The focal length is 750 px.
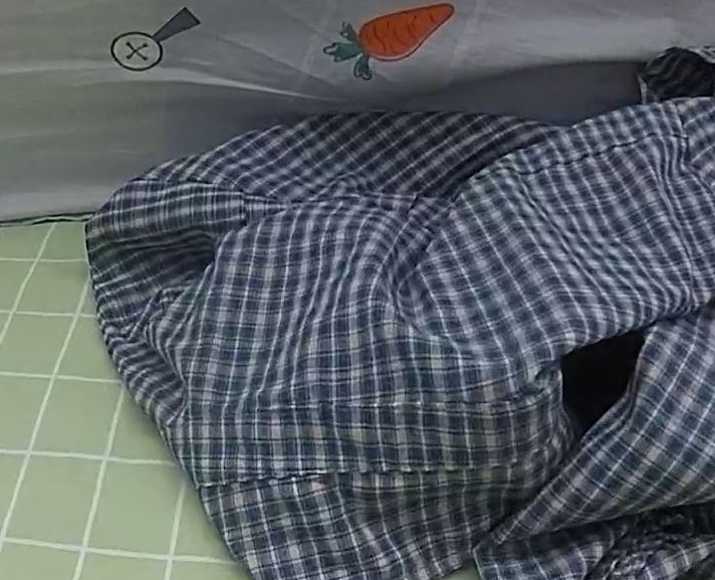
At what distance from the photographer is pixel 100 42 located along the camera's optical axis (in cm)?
40.5

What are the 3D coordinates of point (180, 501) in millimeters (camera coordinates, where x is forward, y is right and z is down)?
(276, -68, 82)

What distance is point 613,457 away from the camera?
0.878 feet

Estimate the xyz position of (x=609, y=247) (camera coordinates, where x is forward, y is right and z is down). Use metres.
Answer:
(0.301, 0.105, -0.022)

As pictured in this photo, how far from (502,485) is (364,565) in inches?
2.41

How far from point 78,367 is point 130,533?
3.65 inches

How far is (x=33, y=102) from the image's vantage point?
424 mm

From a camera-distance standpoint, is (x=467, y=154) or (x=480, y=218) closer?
(x=480, y=218)

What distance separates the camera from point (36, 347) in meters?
0.33

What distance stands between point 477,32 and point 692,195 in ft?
0.56

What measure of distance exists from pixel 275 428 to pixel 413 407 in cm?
5.4

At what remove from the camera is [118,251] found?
1.230ft

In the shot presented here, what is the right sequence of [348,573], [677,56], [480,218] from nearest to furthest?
[348,573] → [480,218] → [677,56]

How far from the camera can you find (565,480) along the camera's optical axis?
0.27 meters

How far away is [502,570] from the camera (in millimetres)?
263

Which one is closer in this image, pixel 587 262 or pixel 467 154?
pixel 587 262

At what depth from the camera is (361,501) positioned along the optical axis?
0.27 metres

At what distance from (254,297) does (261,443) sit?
0.06 m

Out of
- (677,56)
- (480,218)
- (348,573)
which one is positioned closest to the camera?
(348,573)

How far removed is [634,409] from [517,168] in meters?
0.12

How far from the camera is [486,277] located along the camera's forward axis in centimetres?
29.1

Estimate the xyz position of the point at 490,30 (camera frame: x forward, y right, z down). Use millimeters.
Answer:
(424, 82, -157)

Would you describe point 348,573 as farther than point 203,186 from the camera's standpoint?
No
